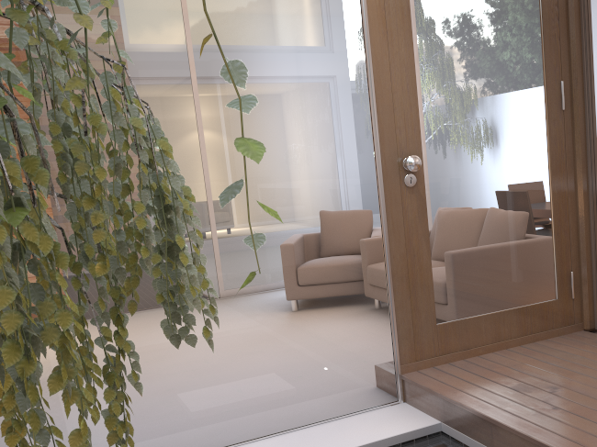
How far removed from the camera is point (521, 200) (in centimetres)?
379

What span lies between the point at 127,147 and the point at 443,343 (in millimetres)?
2553

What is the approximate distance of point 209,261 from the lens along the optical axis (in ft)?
11.1

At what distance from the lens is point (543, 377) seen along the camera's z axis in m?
3.21

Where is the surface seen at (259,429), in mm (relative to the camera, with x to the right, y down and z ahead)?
(-147, 874, 3460)

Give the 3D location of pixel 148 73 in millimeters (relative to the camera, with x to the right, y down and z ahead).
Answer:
(-532, -552, 3293)

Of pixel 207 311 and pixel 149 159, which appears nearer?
pixel 149 159

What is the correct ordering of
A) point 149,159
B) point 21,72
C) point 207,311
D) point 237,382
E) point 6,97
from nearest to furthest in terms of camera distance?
point 6,97
point 21,72
point 149,159
point 207,311
point 237,382

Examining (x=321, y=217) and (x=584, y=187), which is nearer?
(x=321, y=217)

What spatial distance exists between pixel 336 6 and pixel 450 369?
169cm

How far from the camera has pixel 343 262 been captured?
3.54 m

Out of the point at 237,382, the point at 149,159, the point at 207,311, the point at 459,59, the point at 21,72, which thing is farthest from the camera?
the point at 459,59

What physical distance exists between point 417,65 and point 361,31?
29cm

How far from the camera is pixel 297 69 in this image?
3.45 meters

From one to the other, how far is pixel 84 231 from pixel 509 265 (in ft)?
9.31

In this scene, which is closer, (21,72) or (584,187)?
(21,72)

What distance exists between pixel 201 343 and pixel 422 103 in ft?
4.59

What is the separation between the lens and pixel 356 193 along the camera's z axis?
11.6 ft

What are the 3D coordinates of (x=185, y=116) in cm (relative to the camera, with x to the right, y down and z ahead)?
(-41, -41, 334)

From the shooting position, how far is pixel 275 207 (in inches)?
136

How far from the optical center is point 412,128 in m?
3.60

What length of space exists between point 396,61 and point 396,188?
1.84 ft

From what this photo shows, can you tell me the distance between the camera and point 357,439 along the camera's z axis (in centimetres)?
325
